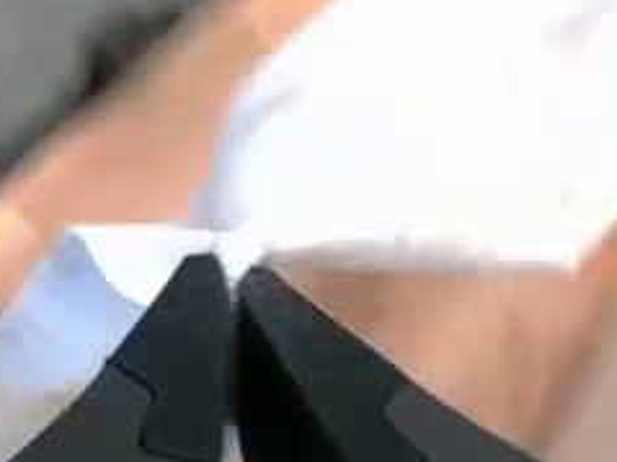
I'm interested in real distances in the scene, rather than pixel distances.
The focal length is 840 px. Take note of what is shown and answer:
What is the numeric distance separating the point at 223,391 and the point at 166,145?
19.77 inches

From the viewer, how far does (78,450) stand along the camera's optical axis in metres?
0.060

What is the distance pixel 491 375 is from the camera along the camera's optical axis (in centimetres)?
56.0

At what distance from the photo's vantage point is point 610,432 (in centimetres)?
50.2

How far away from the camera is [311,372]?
0.076 m

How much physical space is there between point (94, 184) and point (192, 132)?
8.4 cm

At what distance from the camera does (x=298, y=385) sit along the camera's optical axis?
0.075 metres

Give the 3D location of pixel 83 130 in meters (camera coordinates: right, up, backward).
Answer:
(-0.151, 0.067, -0.541)

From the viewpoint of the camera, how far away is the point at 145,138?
0.556 metres

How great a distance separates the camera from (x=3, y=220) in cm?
49.0

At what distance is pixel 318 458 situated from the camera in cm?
7.1

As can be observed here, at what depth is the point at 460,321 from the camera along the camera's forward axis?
57.1cm

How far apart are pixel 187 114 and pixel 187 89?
23 millimetres

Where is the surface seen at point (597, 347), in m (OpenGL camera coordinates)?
(0.185, -0.074, -0.604)

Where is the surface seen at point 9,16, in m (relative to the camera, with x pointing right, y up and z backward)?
(-0.598, 0.427, -1.570)
